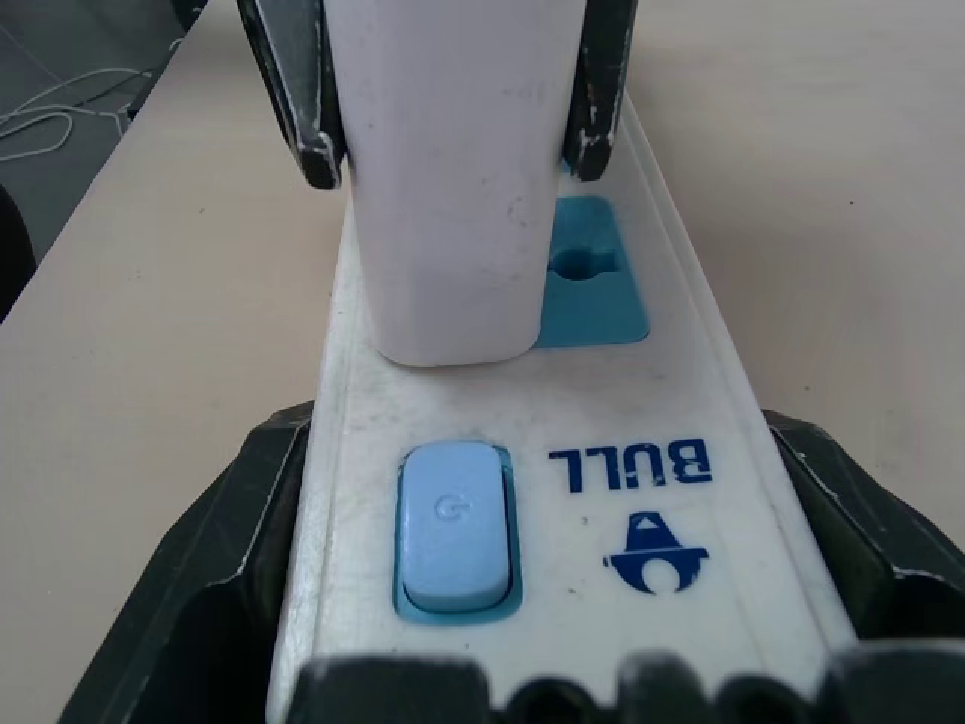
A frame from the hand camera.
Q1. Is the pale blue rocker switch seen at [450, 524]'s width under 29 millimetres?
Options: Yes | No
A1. Yes

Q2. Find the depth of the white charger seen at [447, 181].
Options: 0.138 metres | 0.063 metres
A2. 0.063 metres

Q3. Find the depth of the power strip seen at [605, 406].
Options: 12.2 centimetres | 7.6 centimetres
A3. 7.6 centimetres

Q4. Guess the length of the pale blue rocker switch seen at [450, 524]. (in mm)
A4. 19 millimetres

